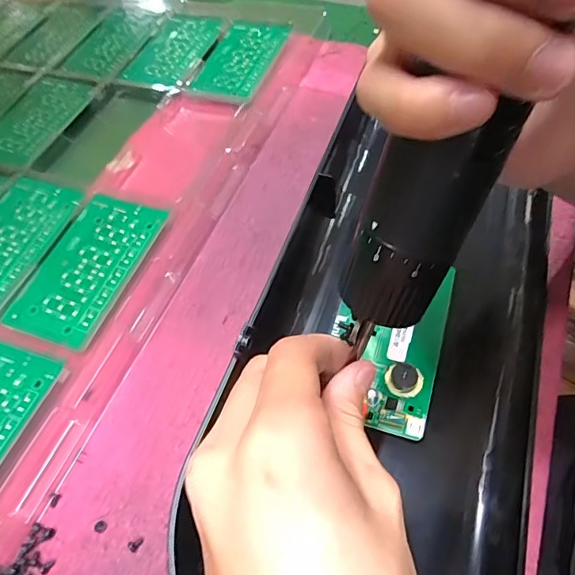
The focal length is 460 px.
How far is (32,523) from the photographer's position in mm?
231

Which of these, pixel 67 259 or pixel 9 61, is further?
pixel 9 61

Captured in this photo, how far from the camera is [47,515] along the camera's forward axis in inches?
9.19

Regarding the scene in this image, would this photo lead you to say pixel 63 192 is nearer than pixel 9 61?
Yes

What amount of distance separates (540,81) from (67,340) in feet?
0.879

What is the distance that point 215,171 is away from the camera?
0.347 metres

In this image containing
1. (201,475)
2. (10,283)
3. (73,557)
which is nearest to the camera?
(201,475)

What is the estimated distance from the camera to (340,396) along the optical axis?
0.176m

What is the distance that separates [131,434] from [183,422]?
0.027 m

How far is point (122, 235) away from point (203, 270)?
0.060m

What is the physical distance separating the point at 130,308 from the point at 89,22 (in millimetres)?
357

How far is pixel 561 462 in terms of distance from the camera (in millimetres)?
389

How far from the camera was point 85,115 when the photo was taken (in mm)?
404

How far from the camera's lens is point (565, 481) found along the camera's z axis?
1.240ft

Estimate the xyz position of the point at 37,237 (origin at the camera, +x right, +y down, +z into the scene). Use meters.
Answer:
(-0.170, -0.034, 0.325)

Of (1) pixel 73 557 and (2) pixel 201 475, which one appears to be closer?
(2) pixel 201 475

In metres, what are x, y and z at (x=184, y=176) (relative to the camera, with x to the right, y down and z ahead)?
(-0.077, -0.083, 0.348)

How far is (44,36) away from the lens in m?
0.478

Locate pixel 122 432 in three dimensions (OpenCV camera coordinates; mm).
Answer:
(-87, 77, 251)

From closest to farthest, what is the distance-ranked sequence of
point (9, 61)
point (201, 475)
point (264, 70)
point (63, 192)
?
point (201, 475), point (63, 192), point (264, 70), point (9, 61)

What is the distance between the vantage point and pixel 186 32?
0.445 metres

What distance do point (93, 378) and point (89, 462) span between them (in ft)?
0.146

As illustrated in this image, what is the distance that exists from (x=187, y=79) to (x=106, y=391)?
0.277 metres
